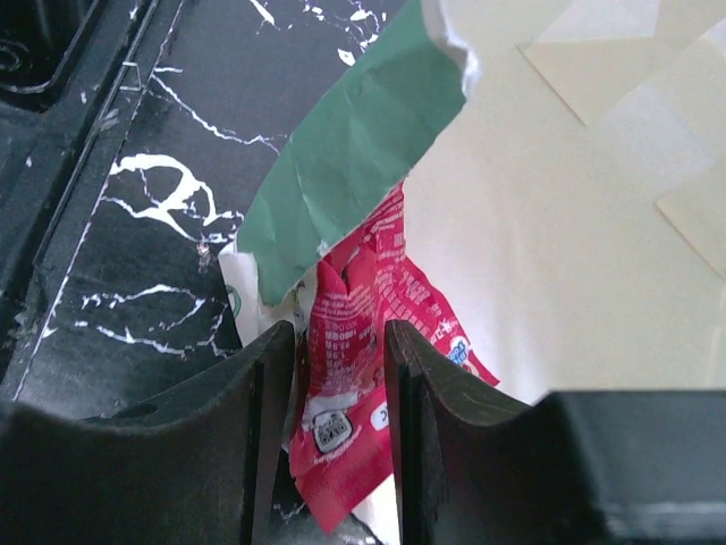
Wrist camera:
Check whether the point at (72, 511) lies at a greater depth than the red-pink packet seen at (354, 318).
no
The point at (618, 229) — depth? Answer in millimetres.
279 millimetres
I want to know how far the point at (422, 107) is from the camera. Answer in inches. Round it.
3 inches
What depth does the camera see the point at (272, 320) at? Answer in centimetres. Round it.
14 centimetres
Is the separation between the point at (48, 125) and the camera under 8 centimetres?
no
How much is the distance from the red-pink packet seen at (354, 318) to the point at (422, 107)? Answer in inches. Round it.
3 inches
